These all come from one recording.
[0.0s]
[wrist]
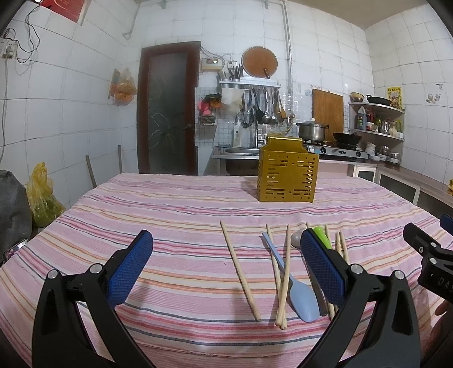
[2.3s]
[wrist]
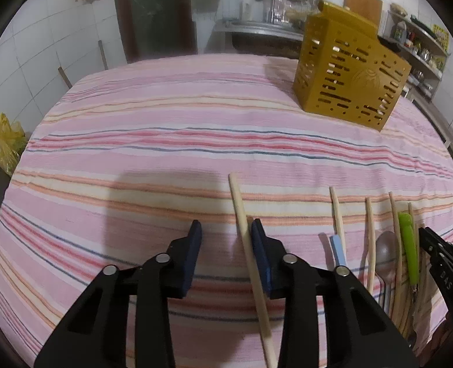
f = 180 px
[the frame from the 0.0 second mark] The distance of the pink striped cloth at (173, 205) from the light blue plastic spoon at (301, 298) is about 33.2 cm.
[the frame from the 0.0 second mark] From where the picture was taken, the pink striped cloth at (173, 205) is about 40.6 cm away.
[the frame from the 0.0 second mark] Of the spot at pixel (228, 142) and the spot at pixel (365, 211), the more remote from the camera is the spot at pixel (228, 142).
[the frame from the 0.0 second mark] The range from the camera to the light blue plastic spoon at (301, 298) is 16.1 cm.
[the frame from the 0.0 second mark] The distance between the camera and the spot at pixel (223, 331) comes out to 12.9 cm.
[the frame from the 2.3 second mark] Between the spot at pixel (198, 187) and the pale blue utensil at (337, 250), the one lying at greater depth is the spot at pixel (198, 187).
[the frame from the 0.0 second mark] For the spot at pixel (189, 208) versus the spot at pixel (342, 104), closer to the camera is the spot at pixel (189, 208).
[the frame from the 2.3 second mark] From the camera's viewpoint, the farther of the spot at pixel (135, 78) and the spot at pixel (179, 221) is the spot at pixel (135, 78).
